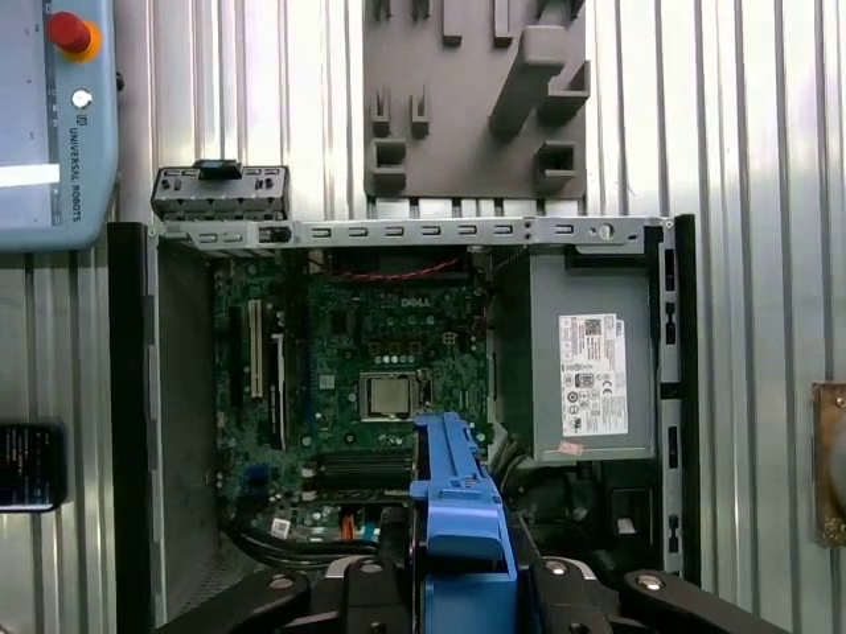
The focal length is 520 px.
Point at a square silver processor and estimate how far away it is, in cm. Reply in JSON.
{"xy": [389, 395], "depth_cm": 46.3}
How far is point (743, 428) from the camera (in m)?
0.50
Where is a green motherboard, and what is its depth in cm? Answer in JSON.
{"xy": [331, 357], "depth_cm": 46.8}
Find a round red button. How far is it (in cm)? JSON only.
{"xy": [69, 32], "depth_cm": 42.0}
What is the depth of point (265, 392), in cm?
46.0
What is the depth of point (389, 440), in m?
0.47
